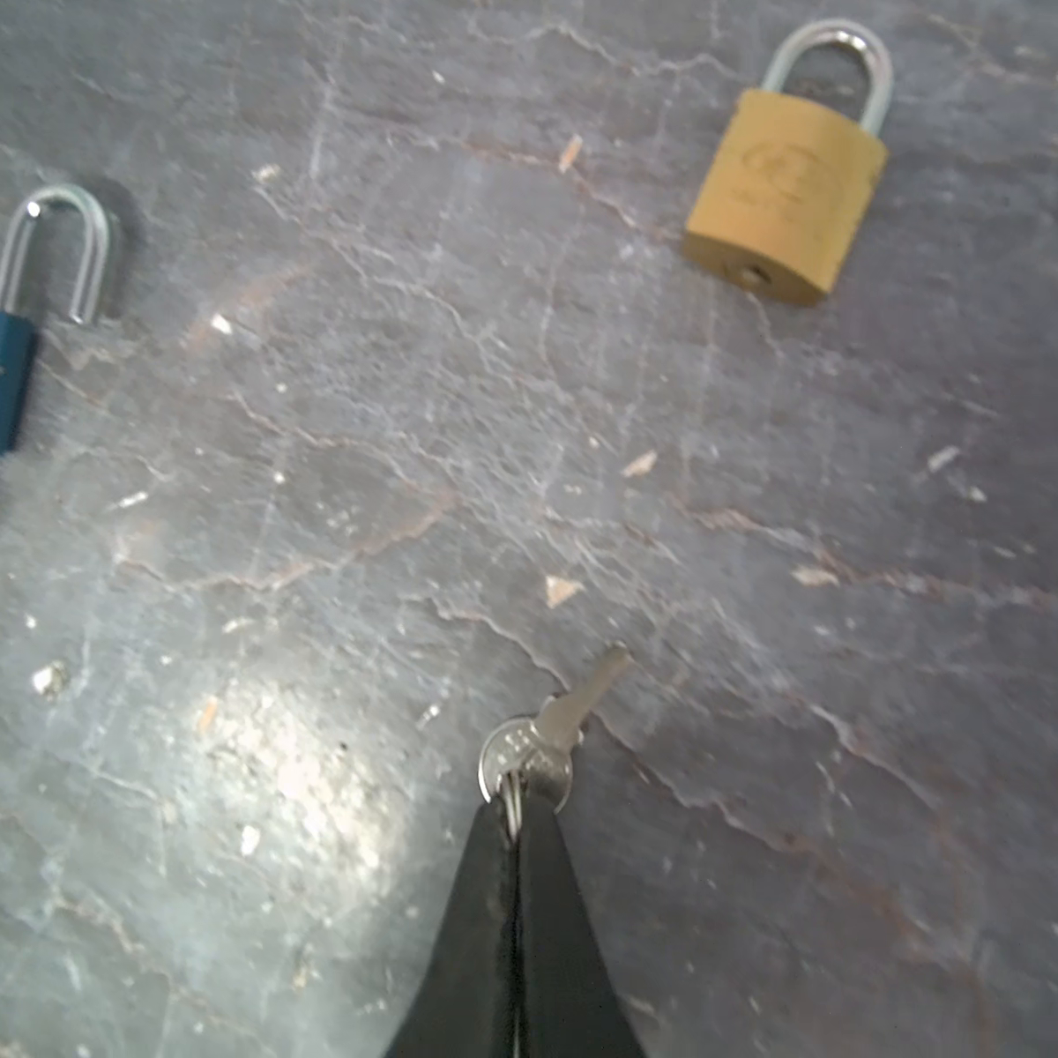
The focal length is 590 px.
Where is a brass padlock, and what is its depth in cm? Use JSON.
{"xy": [798, 163], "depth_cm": 9.3}
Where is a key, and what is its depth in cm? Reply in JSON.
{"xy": [533, 743], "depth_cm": 10.1}
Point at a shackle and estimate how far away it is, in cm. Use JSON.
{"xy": [862, 41], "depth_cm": 10.2}
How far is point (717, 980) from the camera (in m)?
0.096
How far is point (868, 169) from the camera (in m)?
0.093
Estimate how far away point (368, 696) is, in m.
0.104
